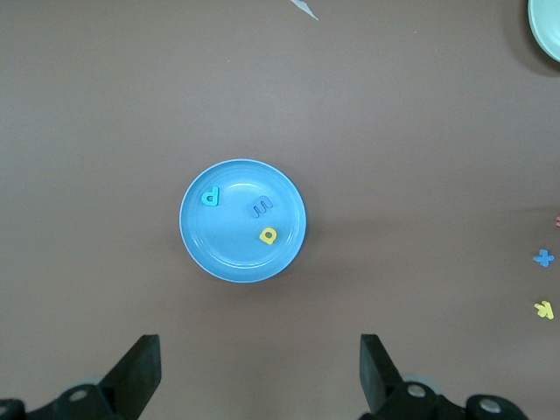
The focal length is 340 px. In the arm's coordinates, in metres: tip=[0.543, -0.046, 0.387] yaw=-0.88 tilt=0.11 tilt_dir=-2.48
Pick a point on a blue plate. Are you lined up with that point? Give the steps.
Blue plate: pixel (237, 249)
Going straight down, the gripper lands at: (277, 205)
Error right in the image ~ -0.066 m
Error up in the image ~ -0.072 m
Image right, in the arm's axes = (cos(yaw), sin(yaw)) = (cos(-0.88), sin(-0.88)) = (0.637, -0.771)
Image up, in the arm's axes = (-sin(yaw), cos(yaw)) = (0.771, 0.637)
Move = error right * image right + error up * image up = -0.066 * (0.637, -0.771) + (-0.072) * (0.771, 0.637) = (-0.098, 0.005) m
New position = tip + move = (0.543, -0.046) + (-0.098, 0.005) = (0.445, -0.041) m
Length of the move = sqrt((-0.098)**2 + 0.005**2) = 0.098 m
Lined up (within 0.02 m)? 0.098 >= 0.02, so no
